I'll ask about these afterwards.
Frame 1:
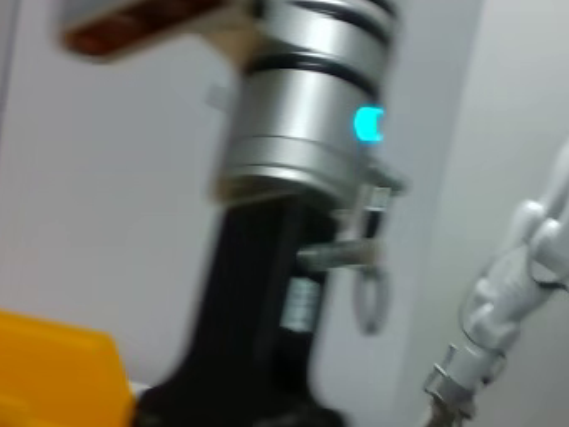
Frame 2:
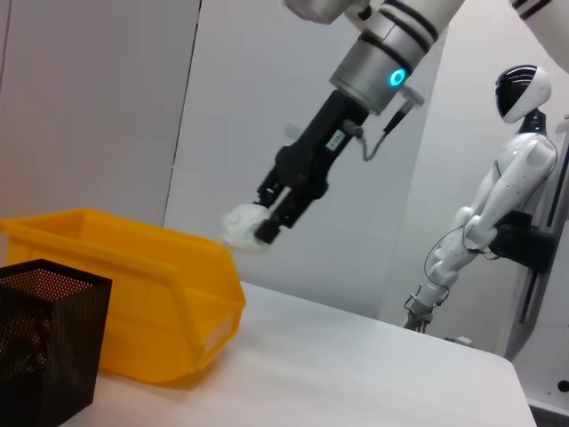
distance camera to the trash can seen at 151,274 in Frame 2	0.481 m
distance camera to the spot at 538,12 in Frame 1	2.514 m
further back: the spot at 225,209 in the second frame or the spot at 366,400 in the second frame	the spot at 225,209 in the second frame
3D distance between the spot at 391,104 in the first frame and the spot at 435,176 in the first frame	0.074 m
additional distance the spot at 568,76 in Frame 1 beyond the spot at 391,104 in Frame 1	1.645 m
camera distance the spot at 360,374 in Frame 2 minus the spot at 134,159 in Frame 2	-0.188 m
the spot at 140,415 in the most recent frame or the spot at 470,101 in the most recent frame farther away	the spot at 470,101 in the most recent frame
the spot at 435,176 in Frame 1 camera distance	0.886 m
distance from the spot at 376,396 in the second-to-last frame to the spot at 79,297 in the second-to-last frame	0.283 m
